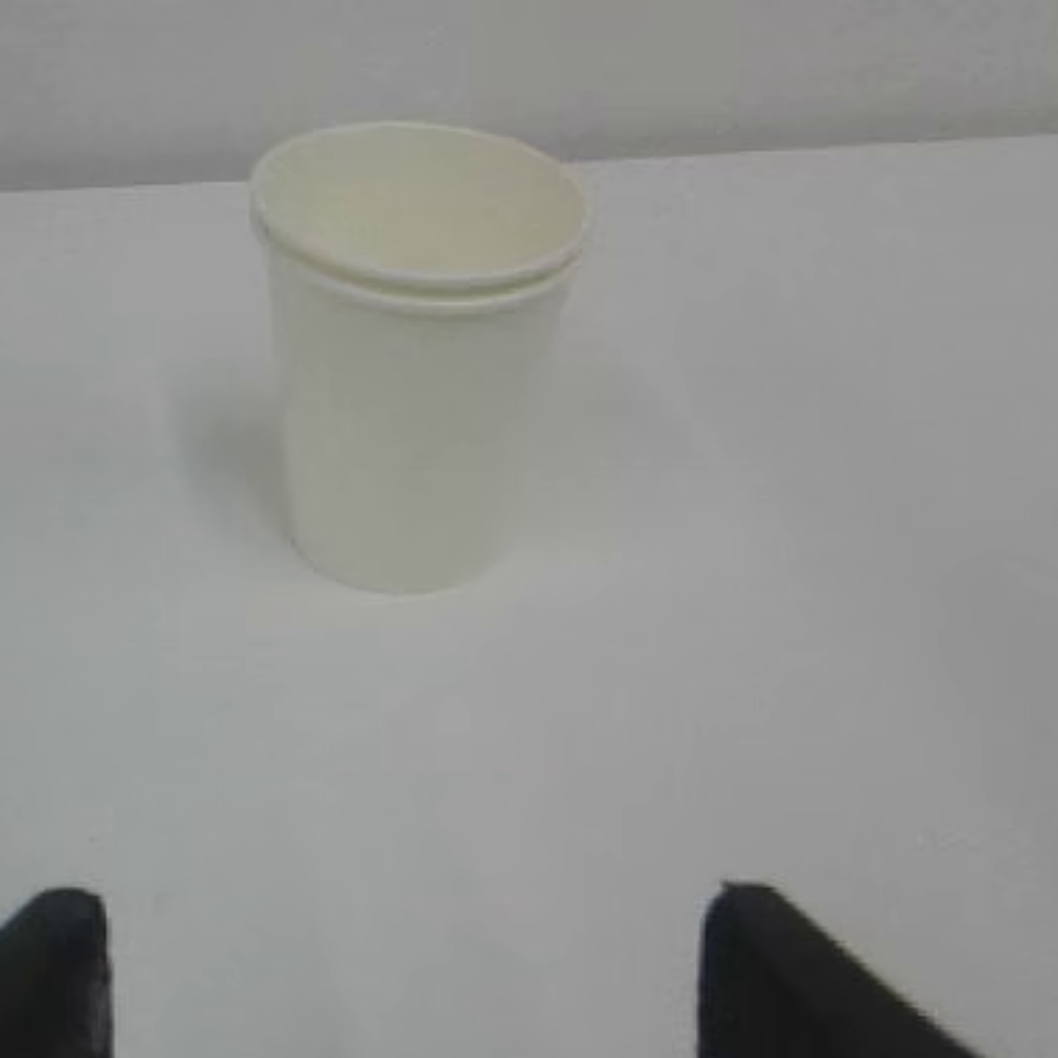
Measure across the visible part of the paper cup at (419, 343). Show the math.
Actual size ≈ 10.6 cm
Edge pixels: (419, 127), (419, 591)
Apparent size = 591 − 127 = 464 px
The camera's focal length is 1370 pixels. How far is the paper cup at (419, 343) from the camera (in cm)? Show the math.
Distance = focal length × actual size ÷ apparent size = 1370 × 10.6 ÷ 464 = 31.3 cm
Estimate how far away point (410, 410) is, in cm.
28.4
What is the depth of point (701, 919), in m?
0.257
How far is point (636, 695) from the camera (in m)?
0.302
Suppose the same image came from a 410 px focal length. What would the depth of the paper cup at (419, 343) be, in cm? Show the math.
Distance = focal length × actual size ÷ apparent size = 410 × 10.6 ÷ 464 = 9.4 cm
